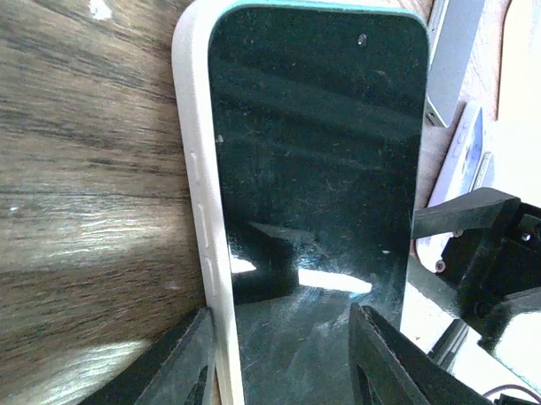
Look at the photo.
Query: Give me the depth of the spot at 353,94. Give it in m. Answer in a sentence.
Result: In camera coordinates, the spot at 353,94 has a depth of 0.091 metres.
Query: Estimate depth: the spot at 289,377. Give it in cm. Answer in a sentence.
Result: The camera sees the spot at 289,377 at a depth of 10.9 centimetres.
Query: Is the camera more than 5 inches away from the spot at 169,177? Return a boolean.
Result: false
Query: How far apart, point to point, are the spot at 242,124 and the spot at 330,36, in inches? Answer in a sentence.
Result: The distance of the spot at 242,124 from the spot at 330,36 is about 1.2 inches.
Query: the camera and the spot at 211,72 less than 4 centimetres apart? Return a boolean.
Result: false
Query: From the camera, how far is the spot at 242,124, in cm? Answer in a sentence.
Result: Relative to the camera, the spot at 242,124 sits at a depth of 7.7 centimetres.
